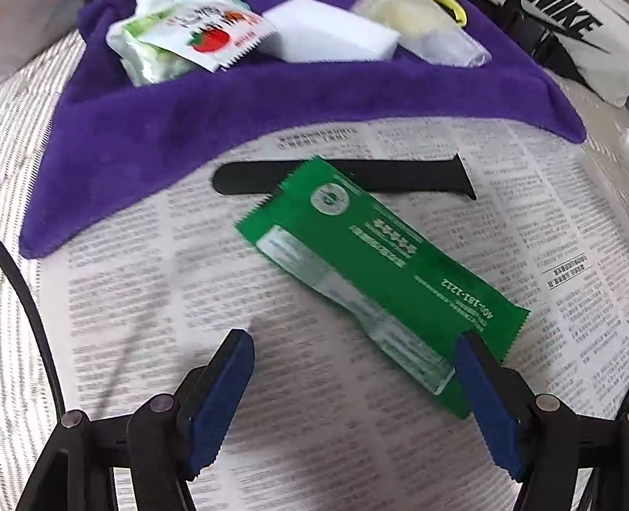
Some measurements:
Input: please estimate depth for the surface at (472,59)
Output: 0.199 metres, roughly.
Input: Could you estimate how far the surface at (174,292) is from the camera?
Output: It's about 0.134 metres away.
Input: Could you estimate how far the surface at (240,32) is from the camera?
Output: 0.157 metres from the camera.
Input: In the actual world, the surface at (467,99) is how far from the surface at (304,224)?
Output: My estimate is 0.144 metres.
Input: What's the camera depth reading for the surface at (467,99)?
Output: Maybe 0.191 metres.
